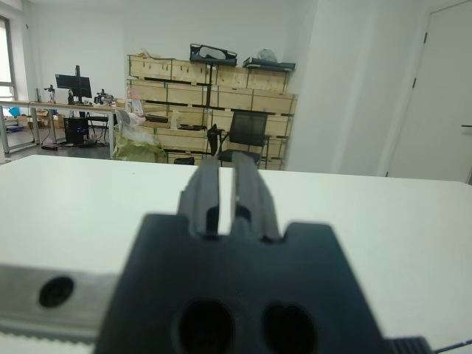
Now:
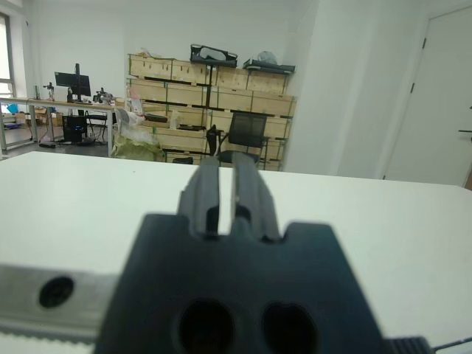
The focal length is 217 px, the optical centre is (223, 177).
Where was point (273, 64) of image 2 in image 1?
[273, 62]
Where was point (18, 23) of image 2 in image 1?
[18, 26]
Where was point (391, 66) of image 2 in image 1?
[393, 62]
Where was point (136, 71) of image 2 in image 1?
[136, 72]
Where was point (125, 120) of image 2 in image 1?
[125, 121]
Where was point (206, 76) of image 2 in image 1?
[206, 75]
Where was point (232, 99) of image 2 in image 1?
[233, 98]
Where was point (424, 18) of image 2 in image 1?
[425, 12]
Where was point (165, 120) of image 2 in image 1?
[166, 120]
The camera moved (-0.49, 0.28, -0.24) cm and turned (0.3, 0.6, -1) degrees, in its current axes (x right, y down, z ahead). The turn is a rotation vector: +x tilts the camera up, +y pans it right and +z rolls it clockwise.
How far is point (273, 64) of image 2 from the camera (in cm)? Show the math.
Same point in image 1: (273, 62)
Lens distortion: small
Without the rotation = (273, 62) rotated by (-0.3, -0.6, 1) degrees = (272, 65)
Parallax in x = 272 - 273 = -1 px, too small to triangulate
Depth ≈ 262.0 cm
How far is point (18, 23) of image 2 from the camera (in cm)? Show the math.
Same point in image 1: (18, 26)
Lens distortion: too large to triangulate
Depth ≈ 315.8 cm
